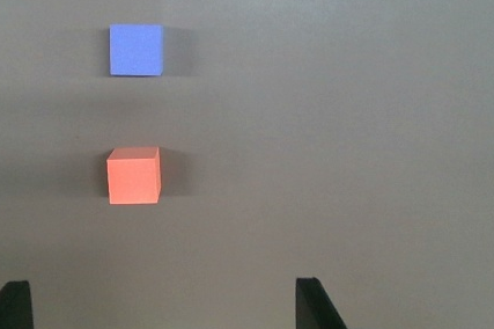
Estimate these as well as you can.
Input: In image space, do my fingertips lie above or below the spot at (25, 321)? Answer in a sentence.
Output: The fingertips appear above the spot at (25, 321) in the shot.
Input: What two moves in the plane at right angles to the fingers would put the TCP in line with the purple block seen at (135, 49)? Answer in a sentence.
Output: The lateral and vertical move bringing the gripper in line with the purple block seen at (135, 49) is 0.054 metres left and 0.104 metres up.
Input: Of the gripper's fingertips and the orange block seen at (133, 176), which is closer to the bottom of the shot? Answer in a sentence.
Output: The gripper's fingertips are closer to the bottom edge than the orange block seen at (133, 176).
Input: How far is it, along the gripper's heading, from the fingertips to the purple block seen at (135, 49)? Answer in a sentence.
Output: Projected onto the approach axis, the distance from the fingertips to the purple block seen at (135, 49) comes to 0.386 metres.
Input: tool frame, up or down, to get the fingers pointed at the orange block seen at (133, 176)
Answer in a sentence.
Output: To aim directly at the orange block seen at (133, 176), the end effector must shift, in its own frame, down.
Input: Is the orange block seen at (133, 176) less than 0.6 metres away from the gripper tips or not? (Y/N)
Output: Y
